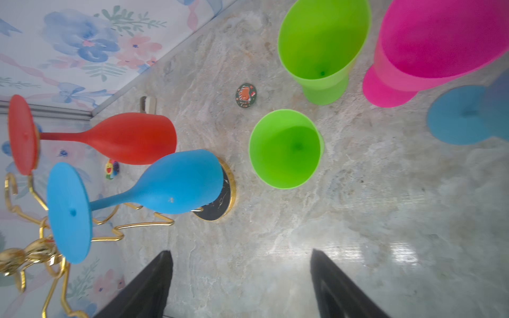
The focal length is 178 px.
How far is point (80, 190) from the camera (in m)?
0.126
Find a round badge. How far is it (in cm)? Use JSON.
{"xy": [246, 95], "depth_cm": 38.6}
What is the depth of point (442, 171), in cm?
26.1
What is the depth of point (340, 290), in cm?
6.6
